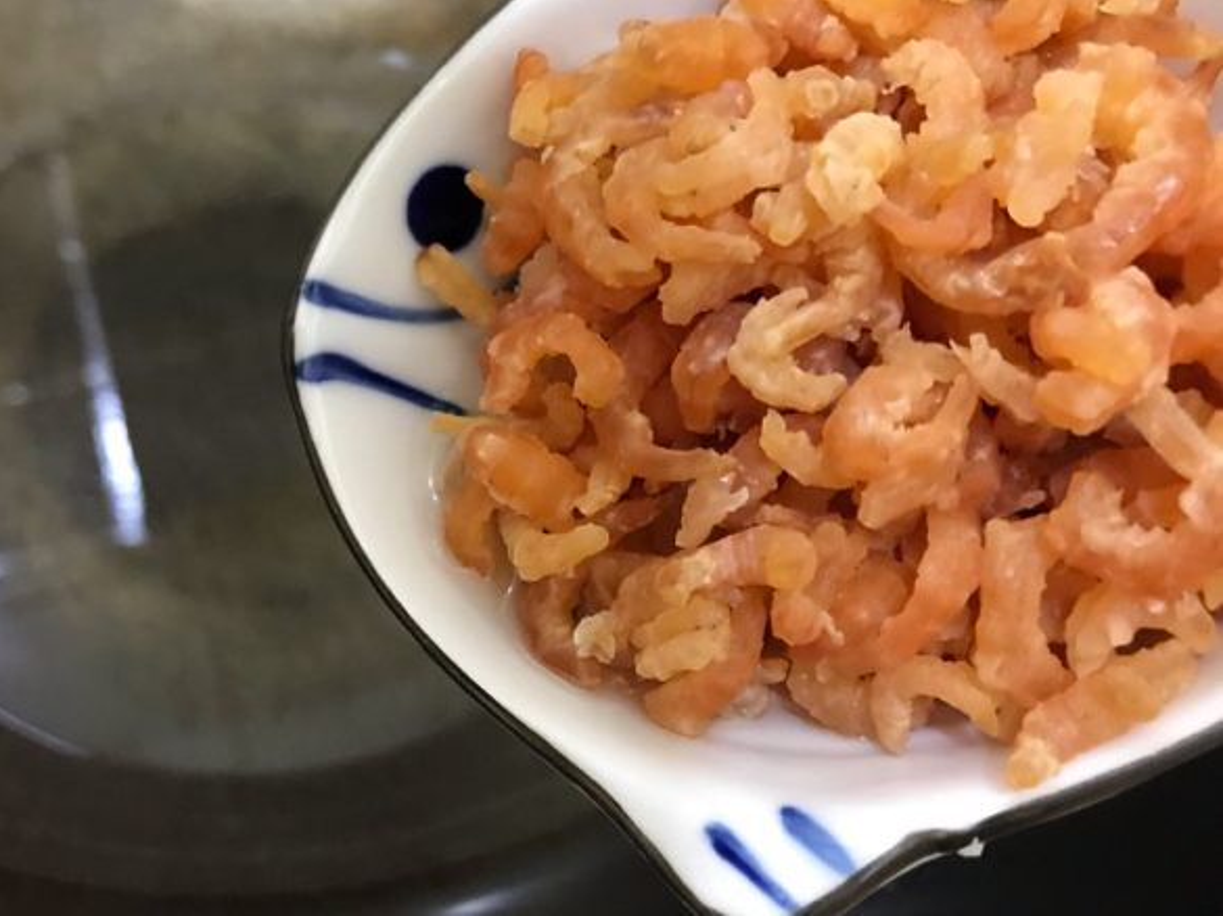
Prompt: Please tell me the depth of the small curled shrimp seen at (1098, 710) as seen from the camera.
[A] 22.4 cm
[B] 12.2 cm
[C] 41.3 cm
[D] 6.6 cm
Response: [A] 22.4 cm

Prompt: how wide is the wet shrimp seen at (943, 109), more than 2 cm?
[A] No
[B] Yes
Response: [A] No

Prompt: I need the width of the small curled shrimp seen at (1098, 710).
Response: 0.6 cm.

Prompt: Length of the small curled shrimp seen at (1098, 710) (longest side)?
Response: 2.0 cm.

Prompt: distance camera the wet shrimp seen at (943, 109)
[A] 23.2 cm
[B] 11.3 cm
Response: [A] 23.2 cm

